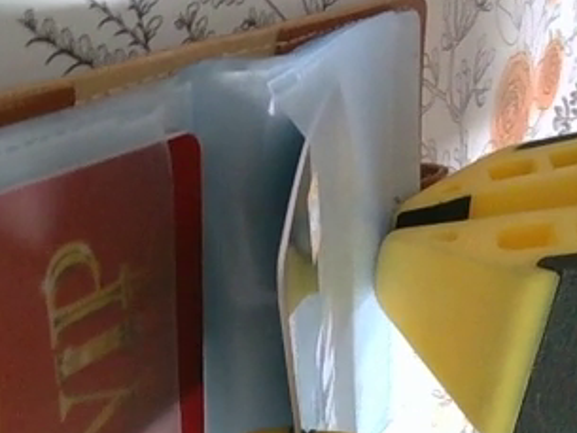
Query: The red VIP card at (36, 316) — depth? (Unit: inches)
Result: Its depth is about 3.4 in.
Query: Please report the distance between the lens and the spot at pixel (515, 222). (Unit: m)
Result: The camera is 0.132 m from the spot at pixel (515, 222).
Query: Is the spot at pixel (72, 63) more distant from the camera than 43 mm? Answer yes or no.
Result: yes
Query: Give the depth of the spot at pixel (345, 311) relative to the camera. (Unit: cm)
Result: The spot at pixel (345, 311) sits about 13.6 cm away.
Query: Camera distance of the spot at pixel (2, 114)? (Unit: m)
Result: It's 0.083 m away.
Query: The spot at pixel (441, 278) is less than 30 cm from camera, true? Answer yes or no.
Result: yes
